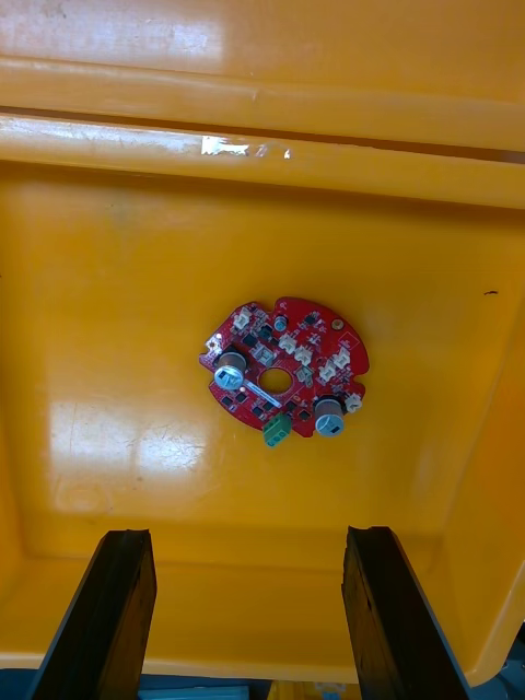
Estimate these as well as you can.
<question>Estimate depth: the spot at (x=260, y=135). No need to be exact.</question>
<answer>6 inches.</answer>
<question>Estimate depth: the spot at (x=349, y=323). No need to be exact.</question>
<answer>10 inches.</answer>
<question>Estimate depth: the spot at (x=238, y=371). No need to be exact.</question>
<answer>9 inches.</answer>
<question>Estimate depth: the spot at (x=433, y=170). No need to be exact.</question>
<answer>6 inches.</answer>
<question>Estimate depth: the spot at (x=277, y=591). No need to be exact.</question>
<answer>12 inches.</answer>
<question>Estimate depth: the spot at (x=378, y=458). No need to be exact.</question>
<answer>11 inches.</answer>
